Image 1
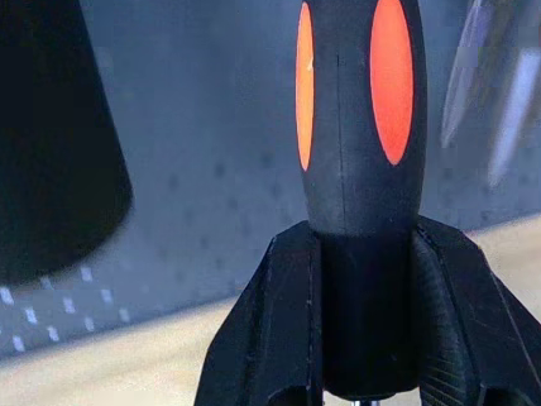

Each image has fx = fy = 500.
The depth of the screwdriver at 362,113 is eight centimetres.
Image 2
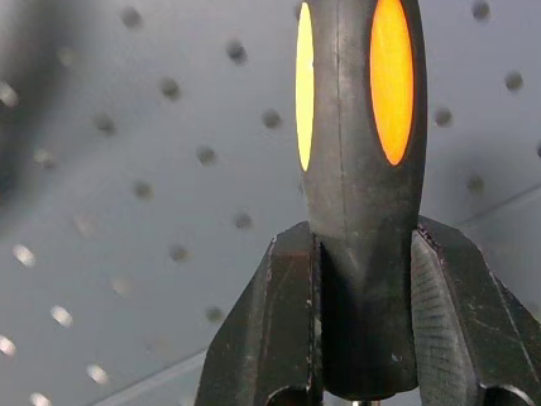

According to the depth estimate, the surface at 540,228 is eighteen centimetres from the camera.
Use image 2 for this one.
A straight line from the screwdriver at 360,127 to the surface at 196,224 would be twelve centimetres long.
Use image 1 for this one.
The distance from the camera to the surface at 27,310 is thirty-four centimetres.
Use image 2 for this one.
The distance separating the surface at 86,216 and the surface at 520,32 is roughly seventeen centimetres.
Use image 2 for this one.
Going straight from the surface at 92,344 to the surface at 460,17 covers eighteen centimetres.
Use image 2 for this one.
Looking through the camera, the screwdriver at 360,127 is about eight centimetres away.
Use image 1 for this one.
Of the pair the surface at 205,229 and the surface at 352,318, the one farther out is the surface at 205,229.
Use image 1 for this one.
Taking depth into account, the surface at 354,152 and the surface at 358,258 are two centimetres apart.
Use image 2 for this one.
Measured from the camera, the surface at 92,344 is twenty centimetres away.
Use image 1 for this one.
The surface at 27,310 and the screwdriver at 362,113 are thirty-two centimetres apart.
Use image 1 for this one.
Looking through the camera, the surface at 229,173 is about twenty-nine centimetres away.
